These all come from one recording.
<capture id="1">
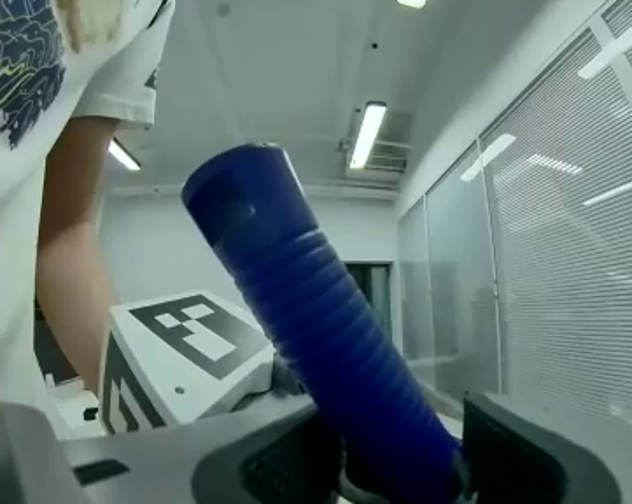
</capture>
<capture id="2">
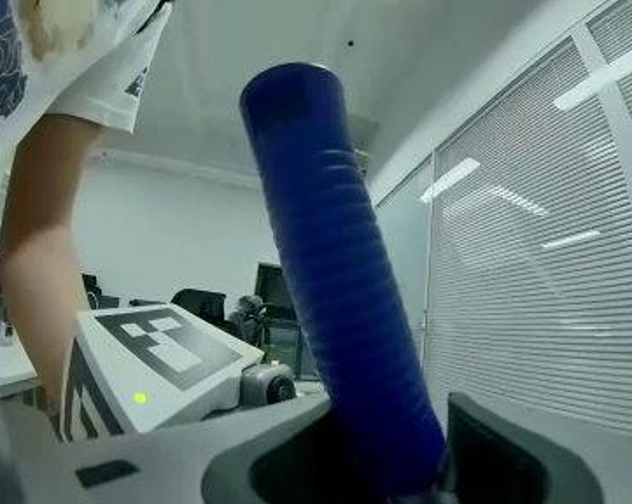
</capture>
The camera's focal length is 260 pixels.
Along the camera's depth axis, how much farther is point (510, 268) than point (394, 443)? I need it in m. About 0.90 meters
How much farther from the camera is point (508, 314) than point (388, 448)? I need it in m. About 0.84 meters
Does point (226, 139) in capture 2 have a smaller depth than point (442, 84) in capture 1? Nope
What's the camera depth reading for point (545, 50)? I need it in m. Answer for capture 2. About 0.88 meters
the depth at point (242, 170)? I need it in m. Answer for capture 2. About 4.07 meters
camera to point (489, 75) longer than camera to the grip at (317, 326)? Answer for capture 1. Yep
